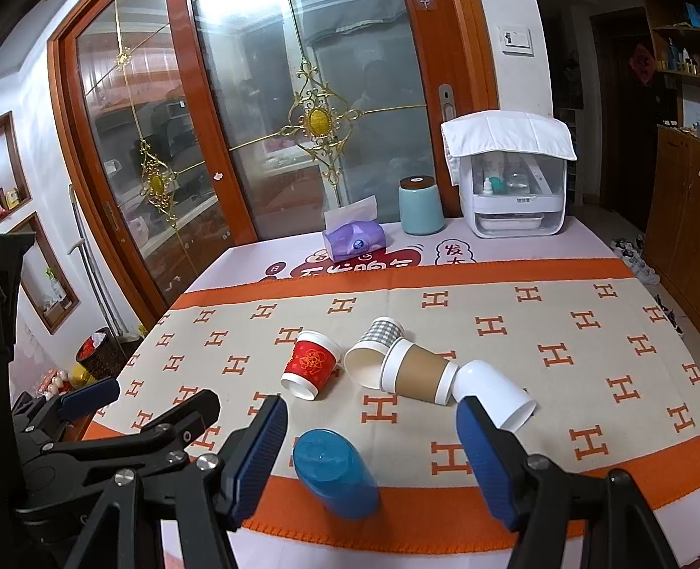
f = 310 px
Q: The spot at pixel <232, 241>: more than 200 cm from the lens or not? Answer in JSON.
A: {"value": false}
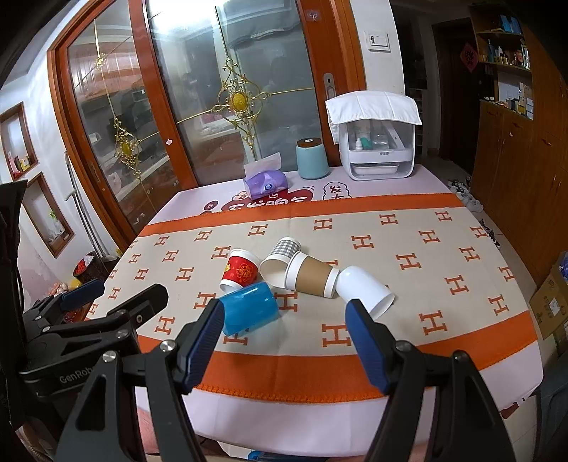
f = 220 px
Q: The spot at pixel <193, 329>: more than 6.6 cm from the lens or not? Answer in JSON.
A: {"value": true}
